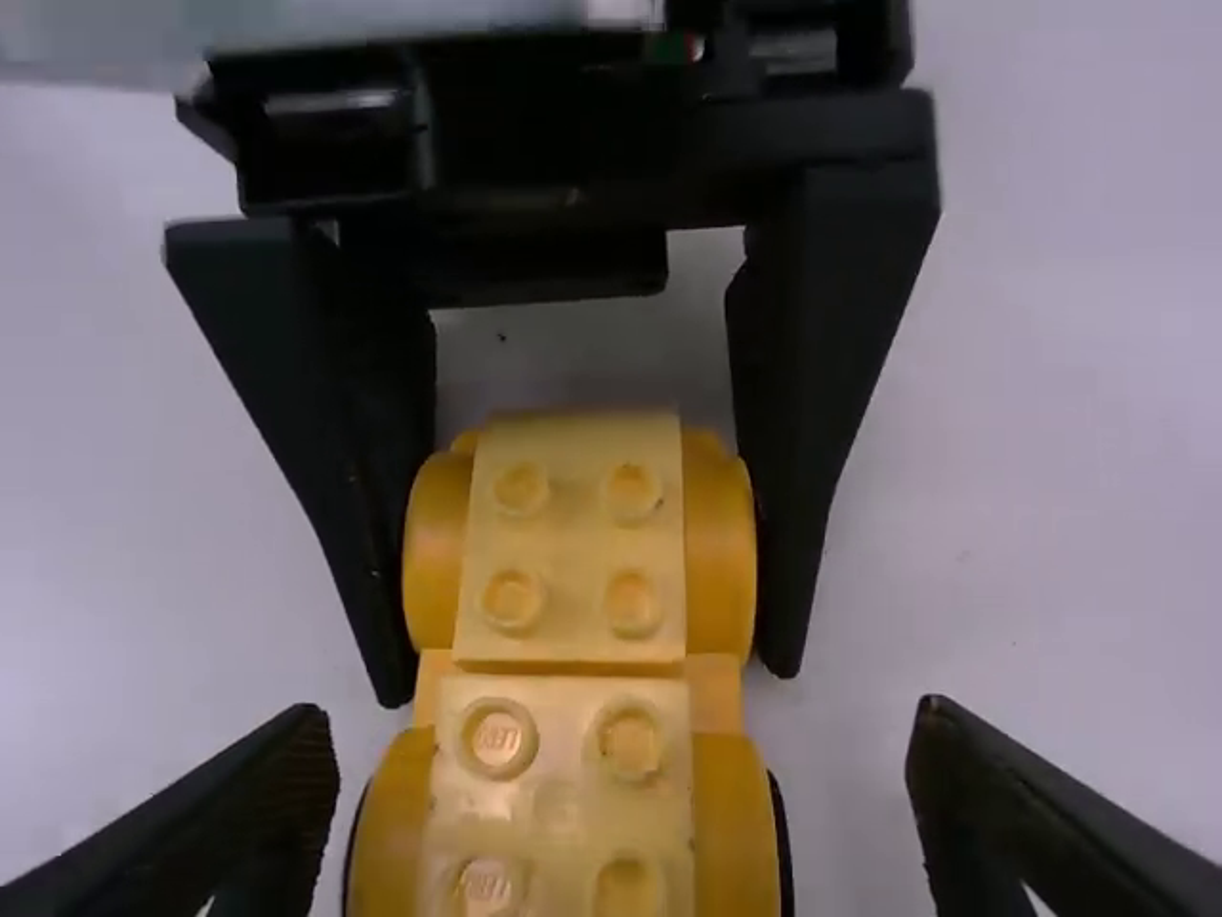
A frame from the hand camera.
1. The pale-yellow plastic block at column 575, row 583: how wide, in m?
About 0.031 m
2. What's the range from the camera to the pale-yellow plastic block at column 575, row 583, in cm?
About 10.4 cm
